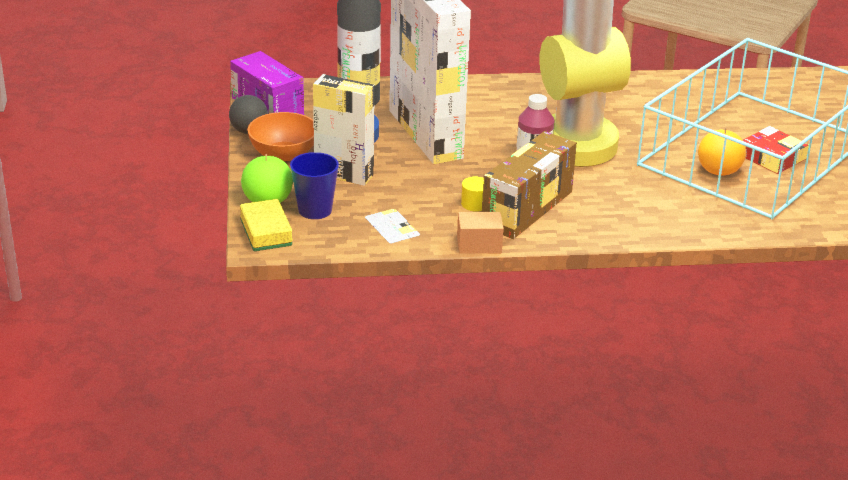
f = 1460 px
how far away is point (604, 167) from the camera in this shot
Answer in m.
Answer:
approximately 2.47 m
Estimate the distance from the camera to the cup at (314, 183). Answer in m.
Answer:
approximately 2.26 m
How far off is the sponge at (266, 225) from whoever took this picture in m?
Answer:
approximately 2.23 m
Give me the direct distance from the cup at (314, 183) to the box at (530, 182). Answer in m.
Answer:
approximately 0.33 m
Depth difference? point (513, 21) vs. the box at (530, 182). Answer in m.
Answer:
approximately 2.72 m
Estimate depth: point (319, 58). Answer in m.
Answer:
approximately 4.70 m
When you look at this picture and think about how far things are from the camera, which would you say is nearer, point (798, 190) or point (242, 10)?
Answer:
point (798, 190)
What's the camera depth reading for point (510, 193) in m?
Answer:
approximately 2.23 m
